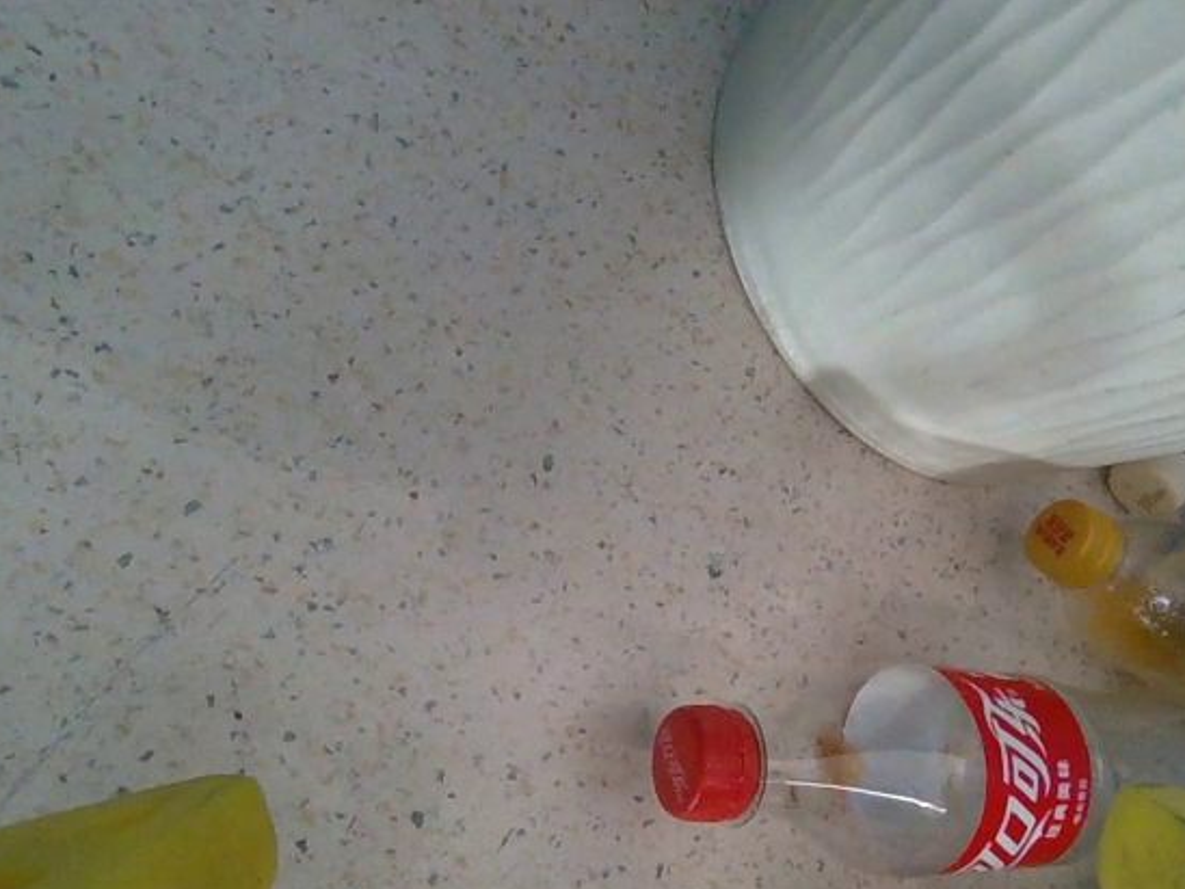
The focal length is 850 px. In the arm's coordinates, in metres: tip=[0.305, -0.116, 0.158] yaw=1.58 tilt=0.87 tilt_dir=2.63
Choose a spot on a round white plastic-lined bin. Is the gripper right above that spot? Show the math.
Round white plastic-lined bin: at (1041, 230)
Where the gripper would land: (397, 767)
Offset right in the picture ≈ 0.117 m
Offset up in the picture ≈ 0.129 m
Picture right, in the arm's axes = (cos(yaw), sin(yaw)) = (cos(1.58), sin(1.58)) = (-0.009, 1.000)
Picture up, in the arm's axes = (-sin(yaw), cos(yaw)) = (-1.000, -0.009)
Move = offset right × picture right + offset up × picture up = 0.117 × (-0.009, 1.000) + 0.129 × (-1.000, -0.009) = (-0.130, 0.116) m
Target = tip + move = (0.305, -0.116) + (-0.130, 0.116) = (0.175, 0.000) m
Distance to move = √((-0.130)² + 0.116²) = 0.174 m
Lined up (within 0.02 m)? 0.174 ≥ 0.02, so no
